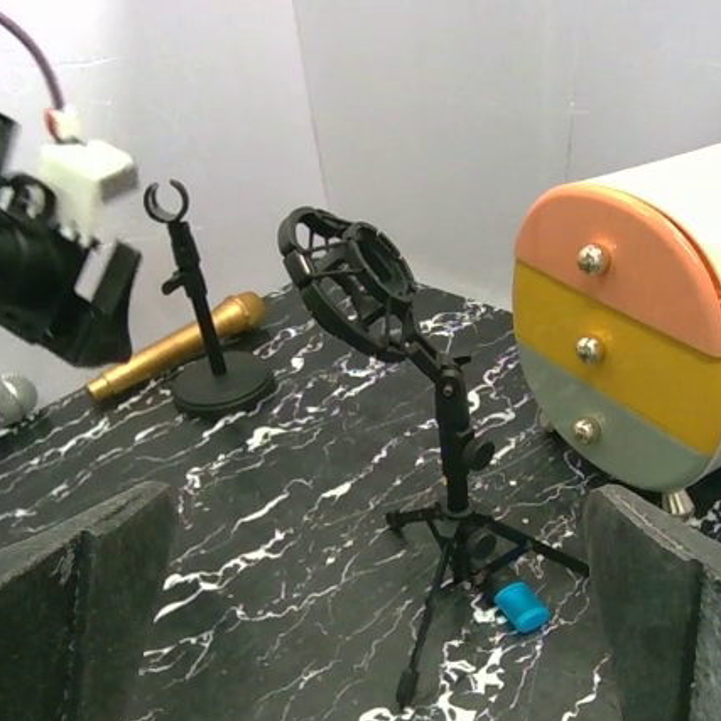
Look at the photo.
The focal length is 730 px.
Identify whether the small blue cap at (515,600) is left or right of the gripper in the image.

Right

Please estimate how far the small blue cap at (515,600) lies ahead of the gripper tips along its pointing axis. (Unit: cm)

Approx. 14.7cm

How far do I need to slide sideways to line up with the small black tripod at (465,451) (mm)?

Right 42mm

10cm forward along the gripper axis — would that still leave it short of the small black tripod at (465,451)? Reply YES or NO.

YES

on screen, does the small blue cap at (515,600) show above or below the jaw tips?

Below

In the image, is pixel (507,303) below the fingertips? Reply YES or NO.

NO

